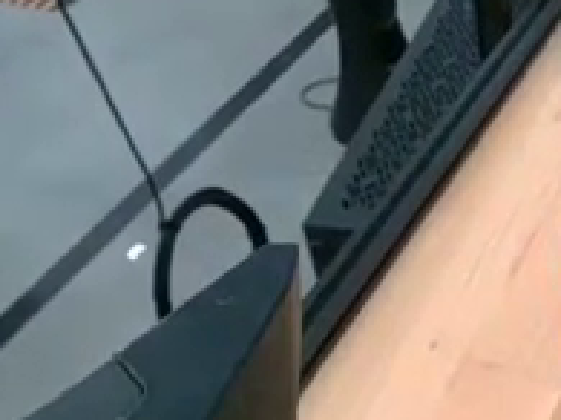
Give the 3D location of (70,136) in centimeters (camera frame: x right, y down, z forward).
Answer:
(-52.9, -19.1, 241.4)

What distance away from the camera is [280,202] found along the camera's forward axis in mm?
2003

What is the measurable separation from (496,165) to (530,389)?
169 mm

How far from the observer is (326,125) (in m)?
2.19

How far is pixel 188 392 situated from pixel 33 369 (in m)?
1.79

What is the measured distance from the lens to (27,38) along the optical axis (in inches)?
114.84

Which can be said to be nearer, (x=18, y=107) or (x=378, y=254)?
(x=378, y=254)

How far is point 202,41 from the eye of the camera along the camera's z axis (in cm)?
265.9

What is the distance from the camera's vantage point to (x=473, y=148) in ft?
1.87

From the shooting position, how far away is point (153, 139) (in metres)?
2.31

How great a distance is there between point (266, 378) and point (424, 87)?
3.101 ft

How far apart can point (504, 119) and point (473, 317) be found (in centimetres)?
17.1

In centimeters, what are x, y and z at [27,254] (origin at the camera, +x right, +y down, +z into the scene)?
(-54.0, 9.2, 206.9)

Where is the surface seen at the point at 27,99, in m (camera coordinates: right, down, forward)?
(-0.693, -0.310, 2.616)

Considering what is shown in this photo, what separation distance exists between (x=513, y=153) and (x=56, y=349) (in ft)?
4.60

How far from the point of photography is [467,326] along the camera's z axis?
0.46m

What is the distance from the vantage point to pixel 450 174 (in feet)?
1.82

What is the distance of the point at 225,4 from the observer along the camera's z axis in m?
2.81
